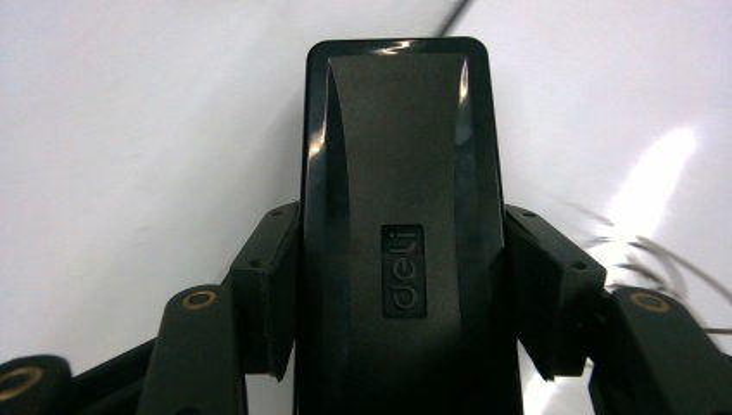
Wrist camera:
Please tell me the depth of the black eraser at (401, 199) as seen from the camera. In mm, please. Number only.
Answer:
81
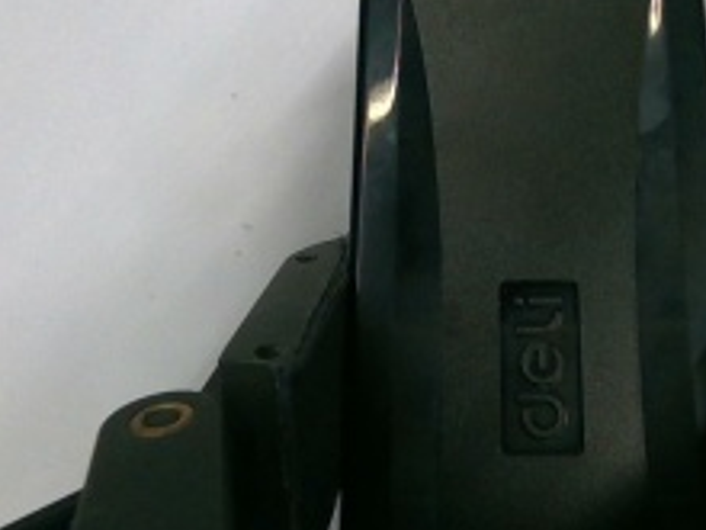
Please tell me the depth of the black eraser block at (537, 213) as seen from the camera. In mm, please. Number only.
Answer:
79
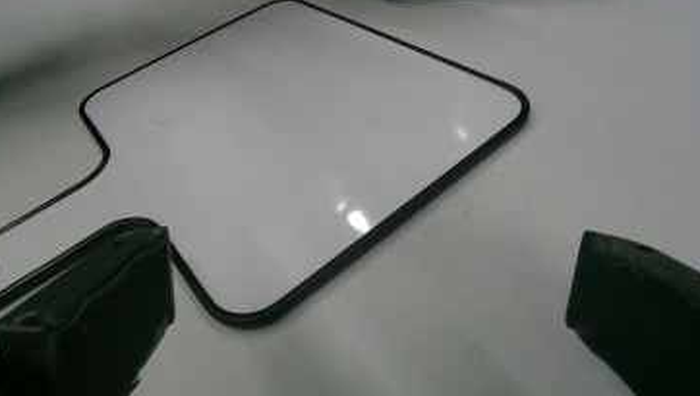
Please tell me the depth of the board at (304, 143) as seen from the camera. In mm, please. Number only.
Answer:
192
